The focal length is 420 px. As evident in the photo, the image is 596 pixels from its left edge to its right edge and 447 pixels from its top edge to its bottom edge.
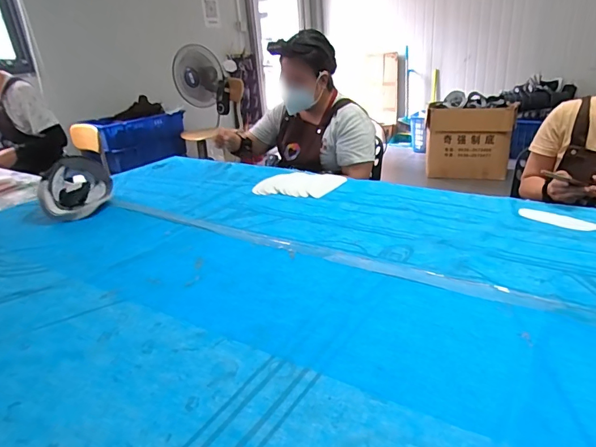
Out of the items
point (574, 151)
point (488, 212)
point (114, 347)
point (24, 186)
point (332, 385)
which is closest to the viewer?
point (332, 385)

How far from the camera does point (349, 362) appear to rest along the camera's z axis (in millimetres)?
577

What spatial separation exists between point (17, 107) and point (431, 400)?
8.595 feet

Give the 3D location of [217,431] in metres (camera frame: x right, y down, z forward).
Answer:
(-0.094, 0.245, 0.500)

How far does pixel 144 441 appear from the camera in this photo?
497mm

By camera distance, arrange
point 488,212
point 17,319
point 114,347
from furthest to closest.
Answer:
point 488,212, point 17,319, point 114,347

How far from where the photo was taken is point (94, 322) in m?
0.74

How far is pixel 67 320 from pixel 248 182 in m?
0.72

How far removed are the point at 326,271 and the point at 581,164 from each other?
0.86m

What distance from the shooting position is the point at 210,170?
1546mm

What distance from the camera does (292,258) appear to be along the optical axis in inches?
34.39

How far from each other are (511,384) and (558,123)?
0.98 meters

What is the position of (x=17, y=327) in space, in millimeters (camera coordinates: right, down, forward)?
(-492, 184, 763)

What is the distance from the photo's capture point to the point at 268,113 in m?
1.72

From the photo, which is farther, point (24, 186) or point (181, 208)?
point (24, 186)

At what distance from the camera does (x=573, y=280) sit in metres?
0.71

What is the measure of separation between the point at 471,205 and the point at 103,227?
0.95 metres

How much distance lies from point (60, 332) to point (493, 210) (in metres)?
0.94

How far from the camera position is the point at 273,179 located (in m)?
1.33

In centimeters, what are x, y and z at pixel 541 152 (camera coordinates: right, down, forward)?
(73.4, -21.5, 124.6)

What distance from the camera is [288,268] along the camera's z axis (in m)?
0.84

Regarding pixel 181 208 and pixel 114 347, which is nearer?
pixel 114 347

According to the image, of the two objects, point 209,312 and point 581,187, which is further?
point 581,187
